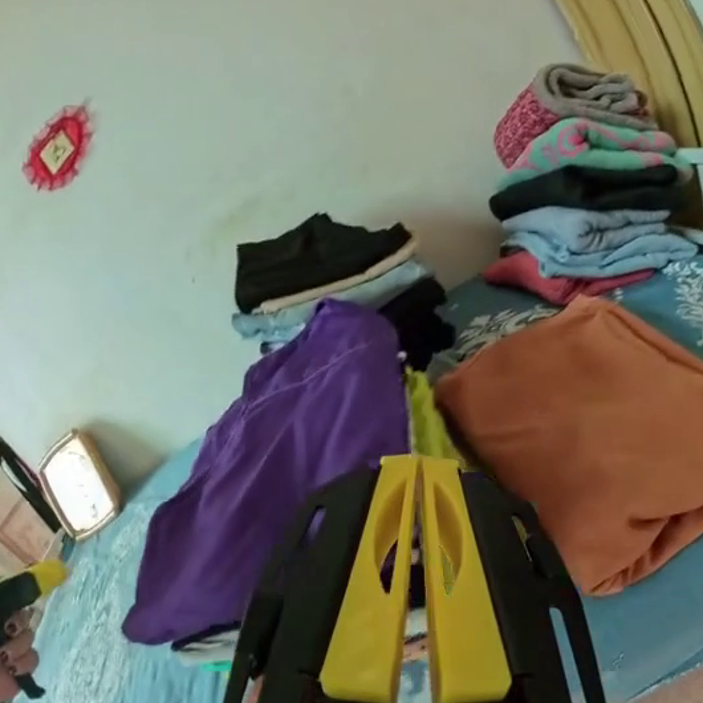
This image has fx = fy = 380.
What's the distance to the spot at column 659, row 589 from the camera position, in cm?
25.5 centimeters

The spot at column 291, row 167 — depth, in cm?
128.9 centimeters

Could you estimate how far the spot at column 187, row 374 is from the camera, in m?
1.527 meters

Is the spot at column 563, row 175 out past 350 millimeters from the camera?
Yes

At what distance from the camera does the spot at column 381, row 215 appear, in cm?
134.8 centimeters

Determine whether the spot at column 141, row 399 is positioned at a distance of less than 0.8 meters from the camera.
No

